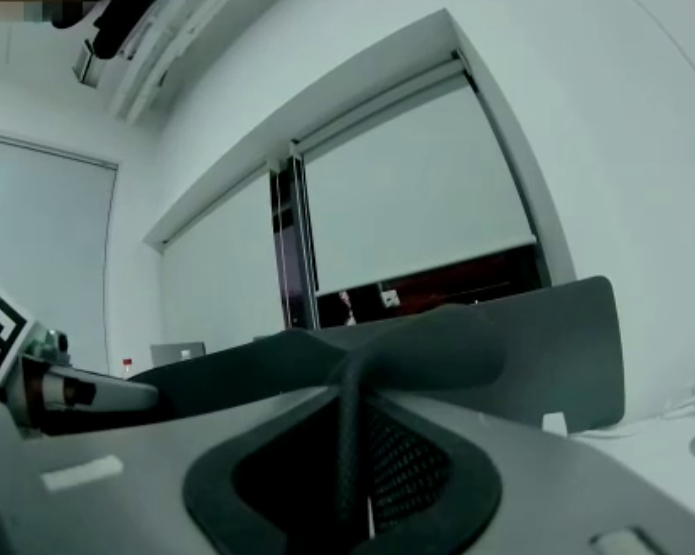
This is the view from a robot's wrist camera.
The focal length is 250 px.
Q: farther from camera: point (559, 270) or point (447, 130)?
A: Point (447, 130).
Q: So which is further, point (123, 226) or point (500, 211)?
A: Point (123, 226).
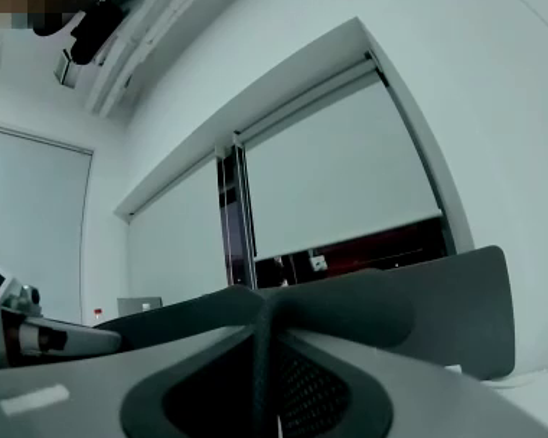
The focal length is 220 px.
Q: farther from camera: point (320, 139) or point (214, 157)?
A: Point (214, 157).
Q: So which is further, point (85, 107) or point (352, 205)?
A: Point (85, 107).
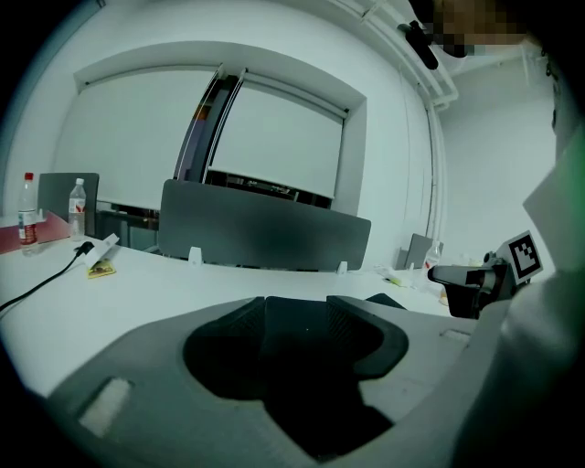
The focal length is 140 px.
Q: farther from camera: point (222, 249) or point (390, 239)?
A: Point (390, 239).
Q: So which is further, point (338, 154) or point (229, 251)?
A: Point (338, 154).
